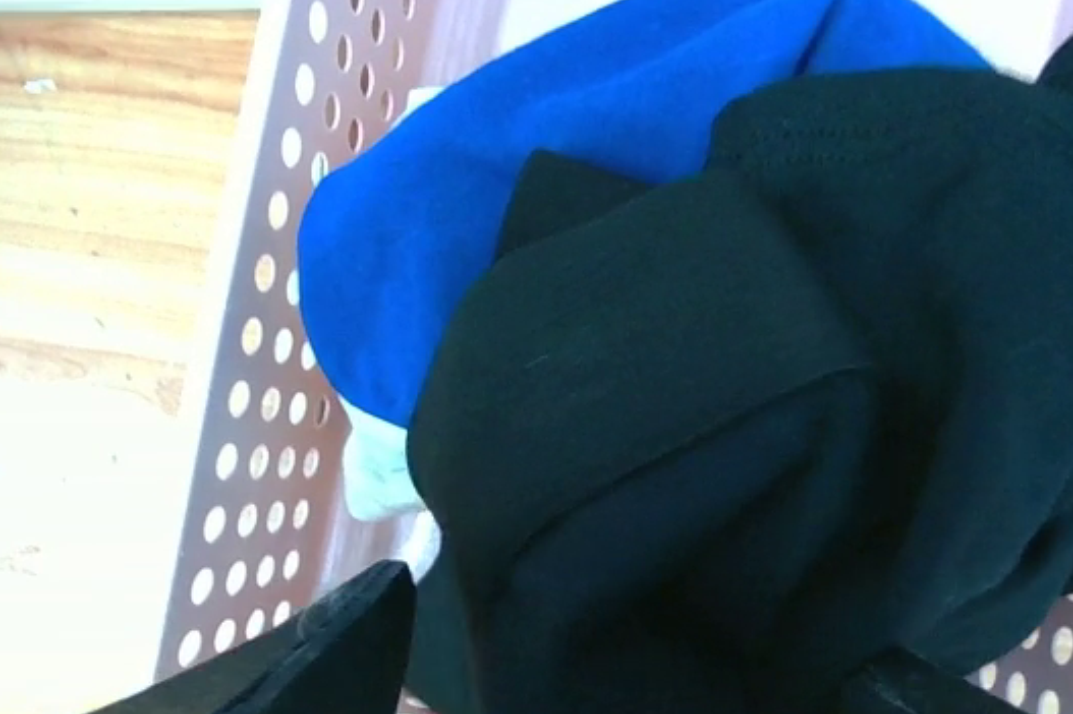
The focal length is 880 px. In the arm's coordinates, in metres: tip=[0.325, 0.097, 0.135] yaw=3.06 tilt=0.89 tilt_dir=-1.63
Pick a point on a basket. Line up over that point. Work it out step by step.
Basket: at (357, 43)
Spot straight below the gripper: (586, 586)
Gap right in the picture ≈ -0.063 m
Gap up in the picture ≈ 0.128 m
Picture right, in the arm's axes = (cos(yaw), sin(yaw)) = (cos(3.06), sin(3.06)) = (-0.997, 0.082)
Picture up, in the arm's axes = (-sin(yaw), cos(yaw)) = (-0.082, -0.997)
Move = gap right × picture right + gap up × picture up = -0.063 × (-0.997, 0.082) + 0.128 × (-0.082, -0.997) = (0.052, -0.133) m
New position = tip + move = (0.325, 0.097) + (0.052, -0.133) = (0.377, -0.036) m
Length of the move = √(0.052² + (-0.133)²) = 0.143 m
Already lined up (within 0.02 m)? 0.143 ≥ 0.02, so no
